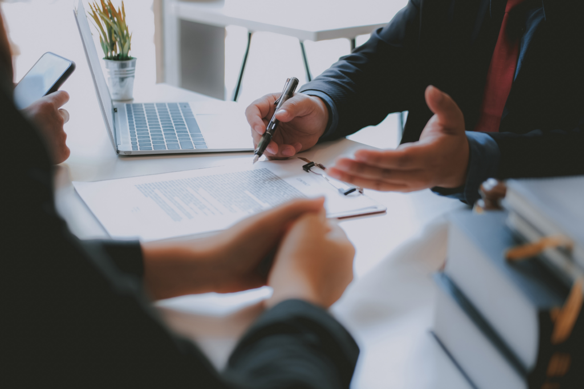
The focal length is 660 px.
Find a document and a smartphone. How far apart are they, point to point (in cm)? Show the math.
Document: at (209, 198), depth ≈ 70.7 cm
Smartphone: at (43, 78), depth ≈ 86.1 cm
Offset across the image ≈ 28.1 cm
Depth offset = 86.1 - 70.7 = 15.4 cm
Distance = sqrt(offset across the image^2 + depth offset^2) = sqrt(28.1^2 + 15.4^2) = 32.0 cm
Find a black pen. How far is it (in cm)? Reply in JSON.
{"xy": [274, 120], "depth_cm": 81.6}
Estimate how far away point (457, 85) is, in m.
0.935
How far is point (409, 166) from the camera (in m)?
0.689
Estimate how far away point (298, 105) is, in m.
0.833
